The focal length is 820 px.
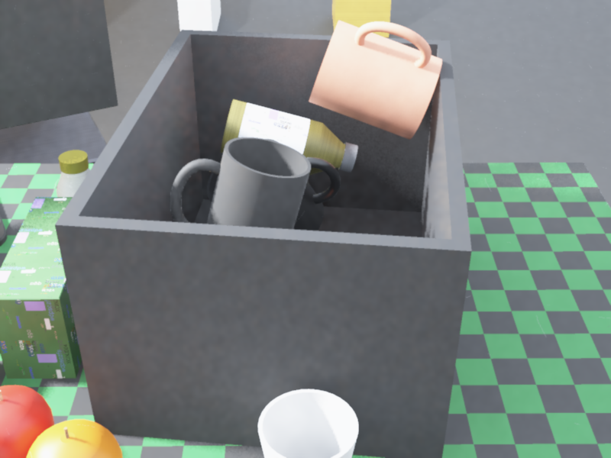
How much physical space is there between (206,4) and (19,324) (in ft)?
10.624

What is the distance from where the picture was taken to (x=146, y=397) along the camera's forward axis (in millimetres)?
689

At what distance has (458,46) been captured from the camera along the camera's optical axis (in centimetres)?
389.8

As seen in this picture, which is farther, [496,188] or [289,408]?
[496,188]

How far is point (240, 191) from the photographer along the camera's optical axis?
68.3 cm

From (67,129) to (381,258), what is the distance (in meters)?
1.762

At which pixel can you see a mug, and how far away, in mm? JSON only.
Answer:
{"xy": [377, 77], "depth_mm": 808}

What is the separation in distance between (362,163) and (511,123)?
7.857ft

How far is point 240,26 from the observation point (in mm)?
4119

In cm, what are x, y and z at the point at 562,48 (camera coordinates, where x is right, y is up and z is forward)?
(121.7, 85.5, 388.6)

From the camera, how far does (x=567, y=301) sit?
87.4 cm

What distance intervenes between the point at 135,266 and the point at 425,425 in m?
0.269

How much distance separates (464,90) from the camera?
349.0 cm

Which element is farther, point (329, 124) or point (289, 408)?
point (329, 124)

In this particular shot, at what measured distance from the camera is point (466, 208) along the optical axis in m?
0.618

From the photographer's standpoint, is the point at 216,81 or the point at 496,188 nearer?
the point at 216,81

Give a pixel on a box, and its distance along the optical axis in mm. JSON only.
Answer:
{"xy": [37, 301], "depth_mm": 723}

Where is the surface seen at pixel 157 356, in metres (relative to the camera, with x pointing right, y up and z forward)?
(-0.119, -0.103, 0.661)

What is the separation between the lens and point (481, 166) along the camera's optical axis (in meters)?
1.113
